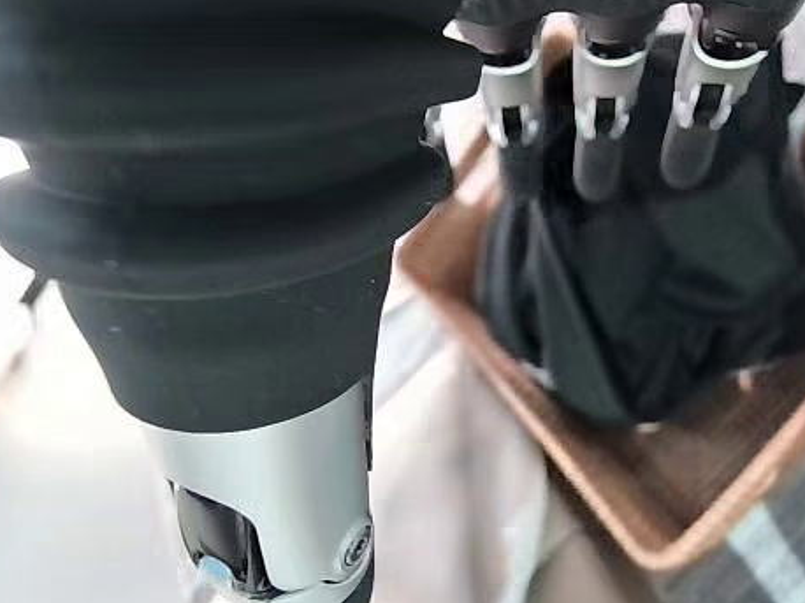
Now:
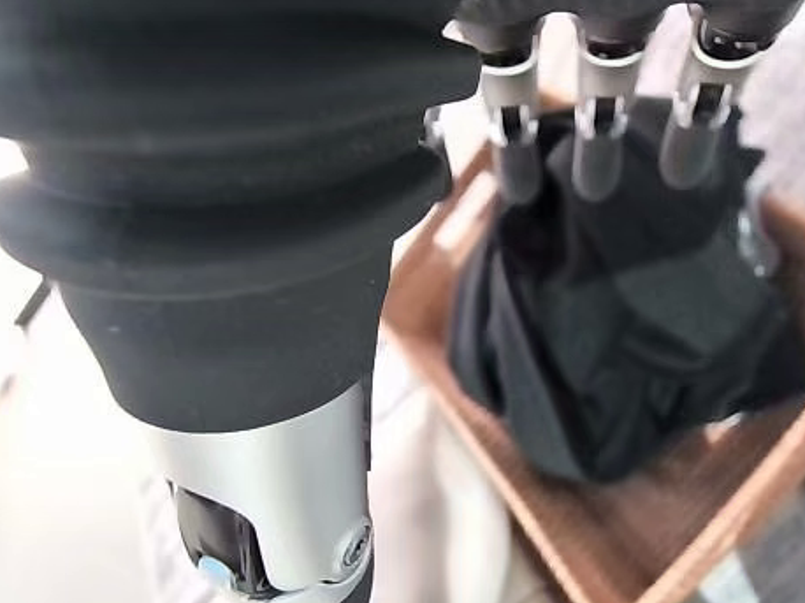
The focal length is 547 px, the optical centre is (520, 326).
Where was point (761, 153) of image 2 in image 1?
[804, 88]
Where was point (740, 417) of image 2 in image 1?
[774, 363]
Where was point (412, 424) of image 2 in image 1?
[444, 373]
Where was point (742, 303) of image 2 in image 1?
[784, 241]
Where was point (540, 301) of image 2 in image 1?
[579, 242]
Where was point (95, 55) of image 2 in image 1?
on the gripper
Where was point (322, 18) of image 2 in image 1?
on the gripper
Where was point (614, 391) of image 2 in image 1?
[652, 334]
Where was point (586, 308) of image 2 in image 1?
[625, 249]
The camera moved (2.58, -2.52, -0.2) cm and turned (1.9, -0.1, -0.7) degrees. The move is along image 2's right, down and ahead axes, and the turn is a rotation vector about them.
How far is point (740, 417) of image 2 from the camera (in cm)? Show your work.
Same point in image 1: (774, 363)
Lens distortion: small
With the camera's turn undone = (774, 363) rotated by (-1.9, 0.1, 0.7) degrees = (775, 384)
Shift in x = 775 - 740 = 35 px
Pixels from centre = 775 - 520 = 255 px
Depth = (focal length * move right - pixels from centre * move ahead) / shift = (547 * 2.58 - 255 * (-0.2)) / 35 = (1411.26 - (-51)) / 35 = 1462.26 / 35 = 41.8 cm
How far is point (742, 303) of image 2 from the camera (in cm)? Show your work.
Same point in image 1: (784, 241)
Lens distortion: small
With the camera's turn undone = (784, 241) rotated by (-1.9, 0.1, 0.7) degrees = (785, 263)
Shift in x = 785 - 742 = 43 px
Pixels from centre = 785 - 520 = 265 px
Depth = (focal length * move right - pixels from centre * move ahead) / shift = (547 * 2.58 - 265 * (-0.2)) / 43 = (1411.26 - (-53)) / 43 = 1464.26 / 43 = 34.1 cm
